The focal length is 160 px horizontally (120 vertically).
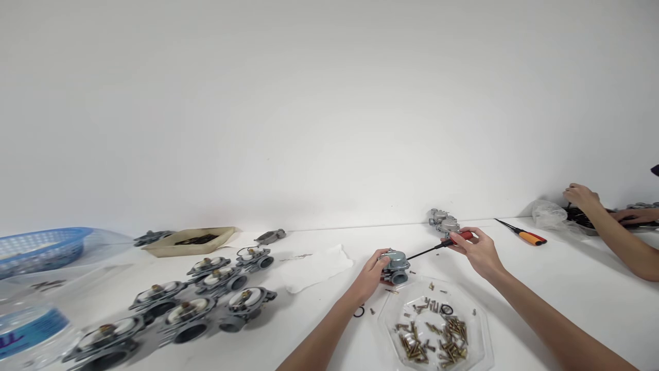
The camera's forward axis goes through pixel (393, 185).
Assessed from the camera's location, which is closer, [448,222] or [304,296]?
[304,296]

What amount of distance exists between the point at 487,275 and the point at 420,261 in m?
0.189

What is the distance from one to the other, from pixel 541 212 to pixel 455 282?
57.1cm

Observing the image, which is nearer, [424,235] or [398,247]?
[398,247]

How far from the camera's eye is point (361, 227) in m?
0.689

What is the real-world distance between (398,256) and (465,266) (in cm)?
20.7

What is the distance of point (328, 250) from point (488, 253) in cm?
46.0

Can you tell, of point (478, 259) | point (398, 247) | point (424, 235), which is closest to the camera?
point (478, 259)

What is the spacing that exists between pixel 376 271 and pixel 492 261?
9.17 inches

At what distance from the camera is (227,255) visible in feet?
1.731

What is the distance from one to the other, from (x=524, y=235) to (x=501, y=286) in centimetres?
40.2

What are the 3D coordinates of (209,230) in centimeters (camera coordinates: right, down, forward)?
(-72.6, 23.5, 64.5)

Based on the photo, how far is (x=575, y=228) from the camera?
2.001 ft

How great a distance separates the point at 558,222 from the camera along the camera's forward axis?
636mm

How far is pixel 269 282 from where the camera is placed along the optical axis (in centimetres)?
40.5

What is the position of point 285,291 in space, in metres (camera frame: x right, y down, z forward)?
(-0.249, 0.322, 0.377)

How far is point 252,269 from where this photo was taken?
423 mm

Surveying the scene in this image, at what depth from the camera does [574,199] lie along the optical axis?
604 mm

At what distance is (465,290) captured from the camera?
0.376 meters

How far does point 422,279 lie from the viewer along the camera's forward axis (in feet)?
1.321

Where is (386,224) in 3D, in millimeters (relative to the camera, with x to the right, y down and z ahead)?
(-27, 223, 711)

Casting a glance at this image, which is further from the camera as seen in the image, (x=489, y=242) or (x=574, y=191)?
(x=574, y=191)

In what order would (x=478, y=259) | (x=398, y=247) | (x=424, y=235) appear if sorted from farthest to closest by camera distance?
1. (x=424, y=235)
2. (x=398, y=247)
3. (x=478, y=259)
